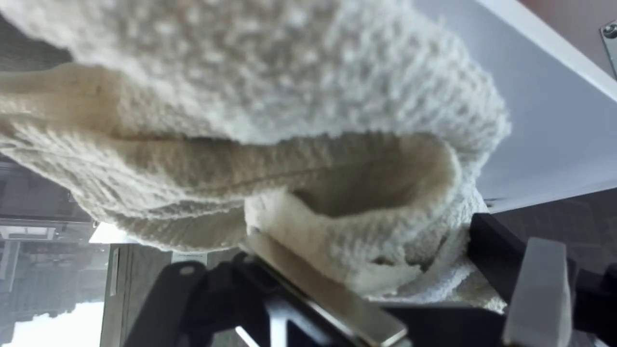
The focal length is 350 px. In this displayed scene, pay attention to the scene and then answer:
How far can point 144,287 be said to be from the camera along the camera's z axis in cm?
207.0

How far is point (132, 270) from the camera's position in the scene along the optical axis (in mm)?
2051

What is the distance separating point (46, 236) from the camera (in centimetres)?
298.5

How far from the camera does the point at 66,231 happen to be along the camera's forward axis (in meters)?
3.07

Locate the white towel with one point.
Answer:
(289, 72)
